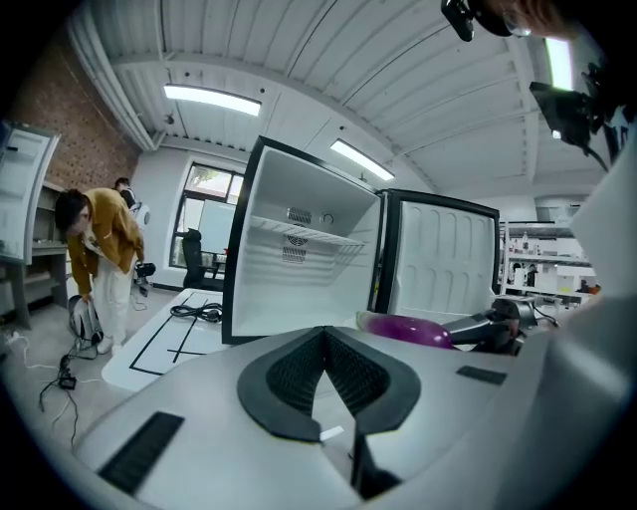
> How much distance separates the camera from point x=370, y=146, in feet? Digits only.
6.6
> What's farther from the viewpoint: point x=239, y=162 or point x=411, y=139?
point x=239, y=162
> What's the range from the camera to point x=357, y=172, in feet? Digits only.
9.3
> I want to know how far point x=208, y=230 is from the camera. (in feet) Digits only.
7.5
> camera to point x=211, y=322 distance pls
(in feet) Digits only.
1.2
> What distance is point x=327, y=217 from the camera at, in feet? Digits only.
2.0
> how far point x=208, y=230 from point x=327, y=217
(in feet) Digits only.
8.6
